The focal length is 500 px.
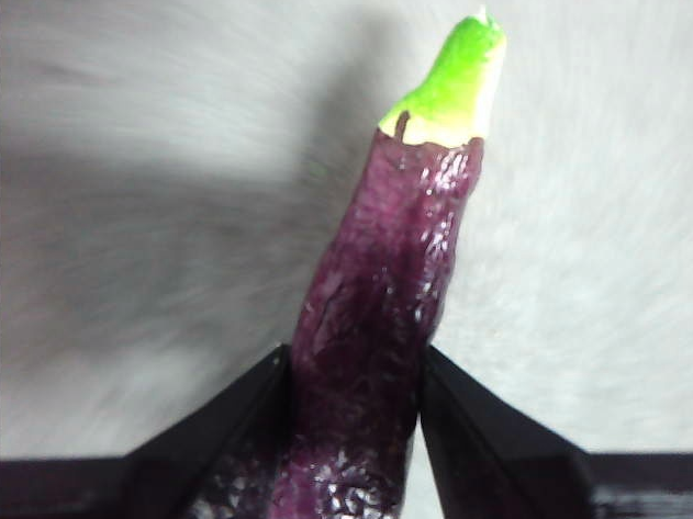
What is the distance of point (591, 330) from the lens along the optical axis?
175 millimetres

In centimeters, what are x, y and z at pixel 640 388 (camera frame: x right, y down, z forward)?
(10.7, 4.7, 18.1)

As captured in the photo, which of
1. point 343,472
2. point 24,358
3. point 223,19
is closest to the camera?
point 343,472

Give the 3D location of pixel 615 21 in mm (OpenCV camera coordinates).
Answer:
(82, -73, 152)

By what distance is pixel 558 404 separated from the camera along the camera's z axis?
0.18 meters

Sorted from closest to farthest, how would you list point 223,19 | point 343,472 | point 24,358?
point 343,472
point 223,19
point 24,358

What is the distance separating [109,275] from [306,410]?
8.8 cm

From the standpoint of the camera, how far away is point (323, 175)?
157 millimetres

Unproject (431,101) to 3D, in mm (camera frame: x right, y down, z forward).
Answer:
(18, -34, 107)

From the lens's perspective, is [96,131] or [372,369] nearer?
[372,369]

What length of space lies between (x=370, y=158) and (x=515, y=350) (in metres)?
0.10

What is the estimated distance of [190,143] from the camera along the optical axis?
15.2cm

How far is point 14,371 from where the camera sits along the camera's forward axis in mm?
166

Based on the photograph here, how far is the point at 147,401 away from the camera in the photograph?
0.17m

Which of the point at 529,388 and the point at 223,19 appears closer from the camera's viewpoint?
the point at 223,19

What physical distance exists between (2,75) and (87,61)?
0.96 inches

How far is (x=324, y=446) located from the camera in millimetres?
109

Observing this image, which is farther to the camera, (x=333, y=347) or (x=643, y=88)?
(x=643, y=88)

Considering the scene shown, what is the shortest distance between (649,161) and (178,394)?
0.575 feet

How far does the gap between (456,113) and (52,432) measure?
0.17 m

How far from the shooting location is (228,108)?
0.15 meters

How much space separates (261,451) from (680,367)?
6.28 inches

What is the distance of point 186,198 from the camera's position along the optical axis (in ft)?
0.51
